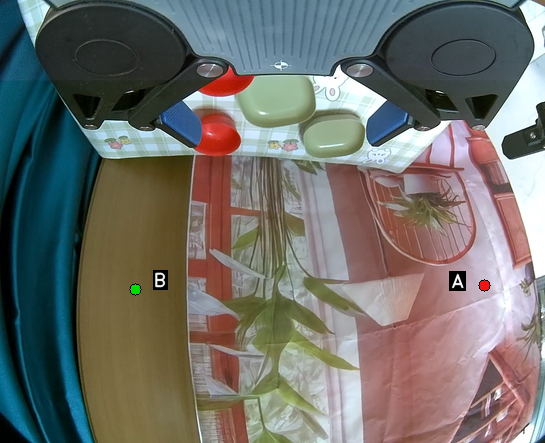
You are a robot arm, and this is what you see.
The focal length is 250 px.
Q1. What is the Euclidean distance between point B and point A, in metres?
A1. Approximately 1.019 m.

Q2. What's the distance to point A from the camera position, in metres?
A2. Approximately 0.600 m.

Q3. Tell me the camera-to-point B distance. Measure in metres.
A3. Approximately 0.538 m.

